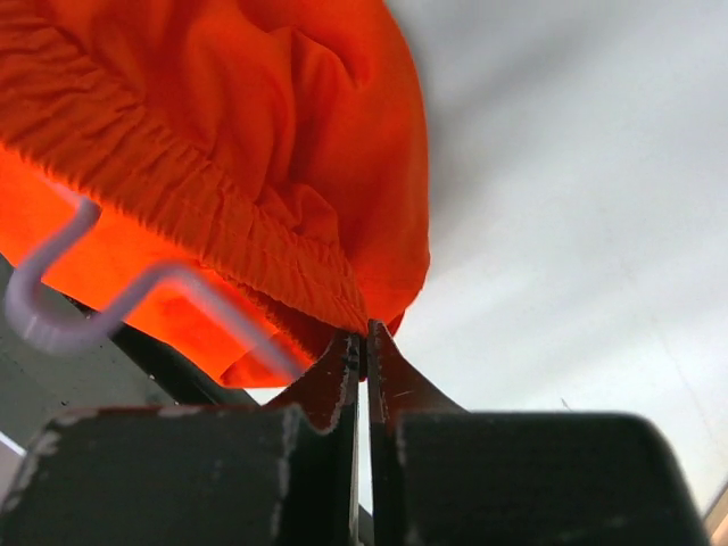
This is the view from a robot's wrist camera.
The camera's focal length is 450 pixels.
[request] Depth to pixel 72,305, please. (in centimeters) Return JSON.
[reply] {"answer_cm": 25.7}
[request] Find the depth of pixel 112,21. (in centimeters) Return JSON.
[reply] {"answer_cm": 14.1}
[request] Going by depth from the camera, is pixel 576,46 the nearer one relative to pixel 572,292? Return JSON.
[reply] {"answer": true}
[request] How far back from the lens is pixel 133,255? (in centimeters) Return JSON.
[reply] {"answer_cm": 19.4}
